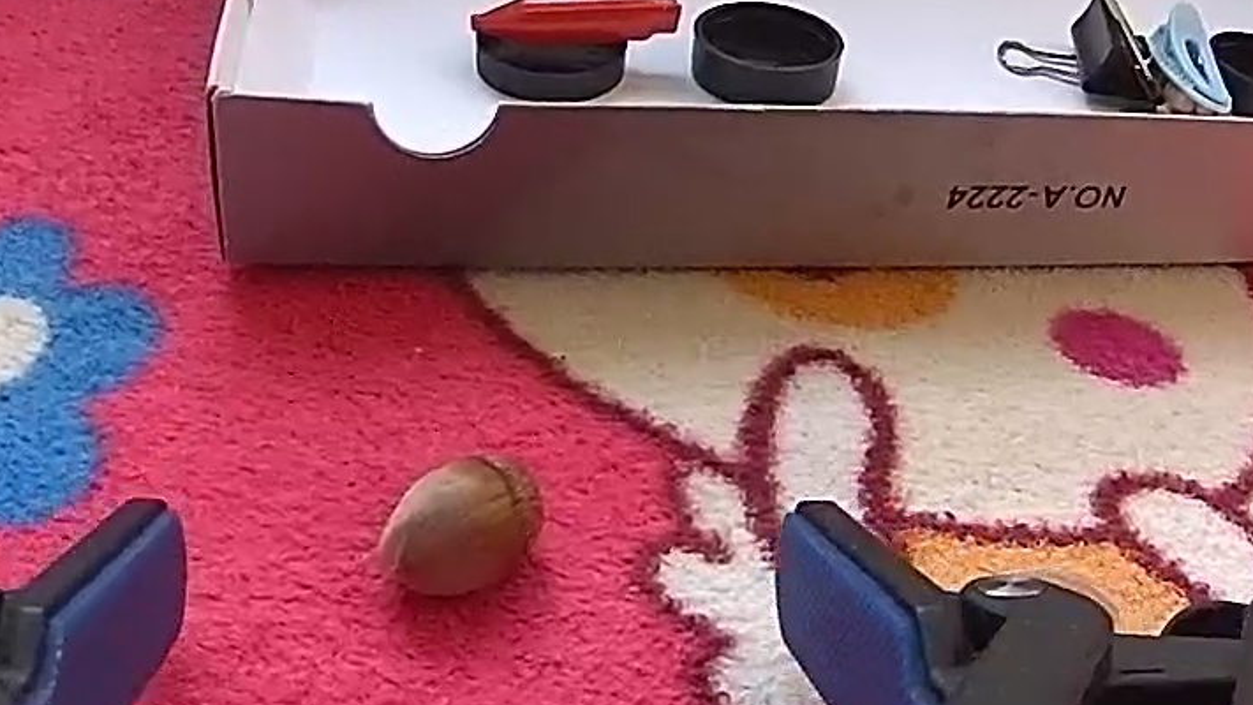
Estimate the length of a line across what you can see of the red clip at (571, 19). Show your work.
Actual size: about 4.6 cm
Edges: (473, 19), (681, 19)
Size in pixels = 681 - 473 = 208 px
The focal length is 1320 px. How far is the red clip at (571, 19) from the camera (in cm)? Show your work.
Distance = focal length * actual size / size in pixels = 1320 * 4.6 / 208 = 29.2 cm
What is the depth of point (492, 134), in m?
0.219
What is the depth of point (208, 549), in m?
0.182
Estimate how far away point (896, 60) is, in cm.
31.3
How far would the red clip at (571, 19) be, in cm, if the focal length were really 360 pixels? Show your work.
Distance = focal length * actual size / size in pixels = 360 * 4.6 / 208 = 8.0 cm
